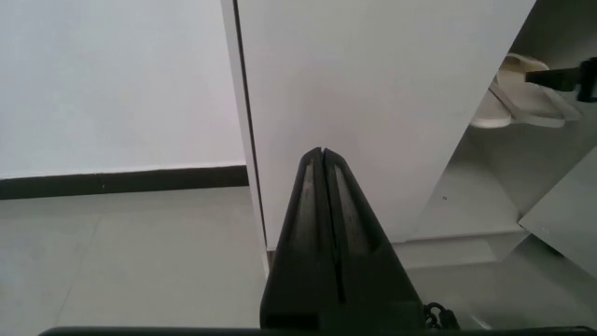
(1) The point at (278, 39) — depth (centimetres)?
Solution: About 22.4 cm from the camera.
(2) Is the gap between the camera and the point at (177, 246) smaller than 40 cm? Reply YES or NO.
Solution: NO
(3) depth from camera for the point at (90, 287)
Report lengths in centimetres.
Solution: Somewhere near 54.8 cm.
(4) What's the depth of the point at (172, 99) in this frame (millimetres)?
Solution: The camera is 525 mm from the point at (172, 99).
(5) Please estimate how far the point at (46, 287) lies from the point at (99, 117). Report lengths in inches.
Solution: Around 12.8 in, point to point.
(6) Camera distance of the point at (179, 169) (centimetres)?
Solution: 62.8 cm, roughly.
